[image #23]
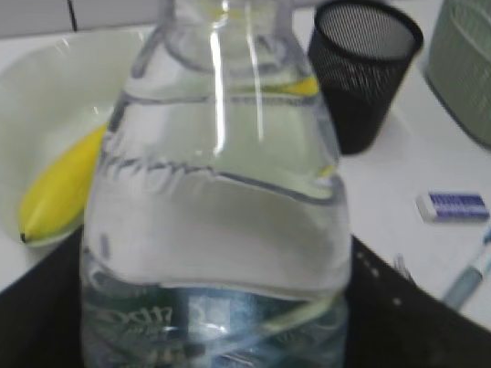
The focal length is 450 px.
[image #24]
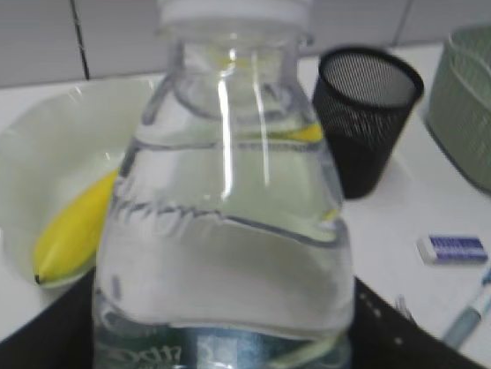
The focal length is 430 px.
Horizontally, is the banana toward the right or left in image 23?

left

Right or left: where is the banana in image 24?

left

